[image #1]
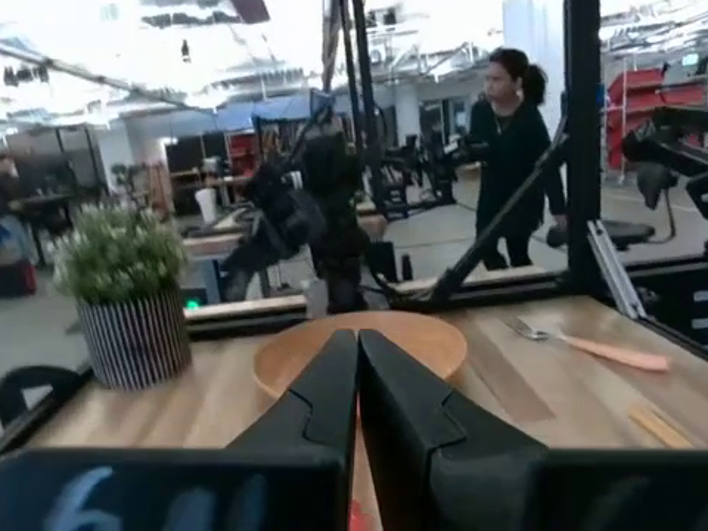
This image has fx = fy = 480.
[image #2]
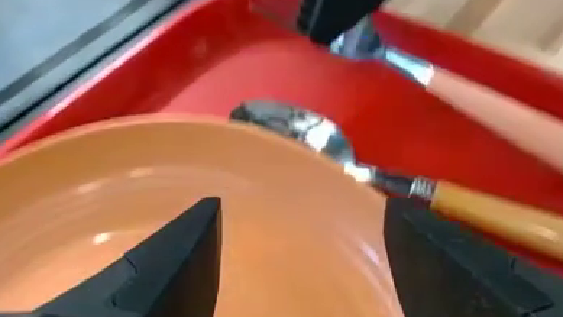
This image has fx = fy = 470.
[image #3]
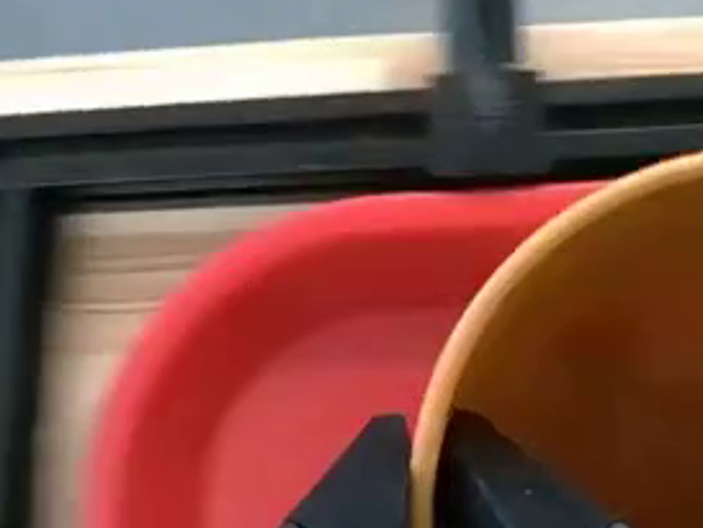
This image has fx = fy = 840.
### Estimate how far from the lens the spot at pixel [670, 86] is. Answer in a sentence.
The distance from the camera to the spot at pixel [670, 86] is 0.19 m.

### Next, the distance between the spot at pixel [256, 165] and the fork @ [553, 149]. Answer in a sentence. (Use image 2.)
In the real scene, the spot at pixel [256, 165] and the fork @ [553, 149] are separated by 0.13 m, point to point.

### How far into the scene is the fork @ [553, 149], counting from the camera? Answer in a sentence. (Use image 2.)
The depth of the fork @ [553, 149] is 0.21 m.

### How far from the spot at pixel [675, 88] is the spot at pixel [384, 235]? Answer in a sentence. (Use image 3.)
The spot at pixel [384, 235] and the spot at pixel [675, 88] sit about 0.07 m from each other.

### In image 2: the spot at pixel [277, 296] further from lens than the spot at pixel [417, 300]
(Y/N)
Y

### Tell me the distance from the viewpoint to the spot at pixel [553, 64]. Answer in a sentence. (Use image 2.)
The estimated depth of the spot at pixel [553, 64] from the camera is 0.25 m.

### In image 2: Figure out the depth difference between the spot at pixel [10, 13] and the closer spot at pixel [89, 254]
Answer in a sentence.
With the spot at pixel [89, 254] set to zero depth, the spot at pixel [10, 13] sits at 1.65 m.

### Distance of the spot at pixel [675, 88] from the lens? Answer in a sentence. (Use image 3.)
The spot at pixel [675, 88] lies at roughly 0.19 m from the camera.

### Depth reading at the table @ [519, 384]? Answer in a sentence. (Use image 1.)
From the look of it, the table @ [519, 384] is 0.51 m from the camera.

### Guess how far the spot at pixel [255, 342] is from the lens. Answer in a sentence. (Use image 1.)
The spot at pixel [255, 342] lies at roughly 0.71 m from the camera.

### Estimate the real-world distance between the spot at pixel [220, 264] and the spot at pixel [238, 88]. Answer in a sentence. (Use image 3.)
The actual distance between the spot at pixel [220, 264] and the spot at pixel [238, 88] is close to 0.05 m.

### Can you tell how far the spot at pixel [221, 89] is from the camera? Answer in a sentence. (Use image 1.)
The spot at pixel [221, 89] has a depth from the camera of 4.53 m.

